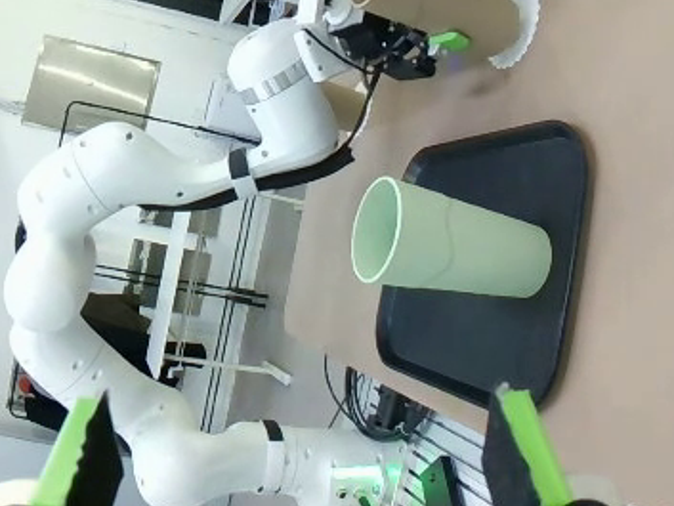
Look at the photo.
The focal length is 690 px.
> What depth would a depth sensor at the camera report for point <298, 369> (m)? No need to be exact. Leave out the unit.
3.49
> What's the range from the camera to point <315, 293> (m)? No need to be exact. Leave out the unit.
1.11
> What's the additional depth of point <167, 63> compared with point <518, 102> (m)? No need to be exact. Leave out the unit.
3.65
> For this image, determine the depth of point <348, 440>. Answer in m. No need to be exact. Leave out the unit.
1.07
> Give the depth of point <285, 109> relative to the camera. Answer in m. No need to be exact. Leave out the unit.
0.82
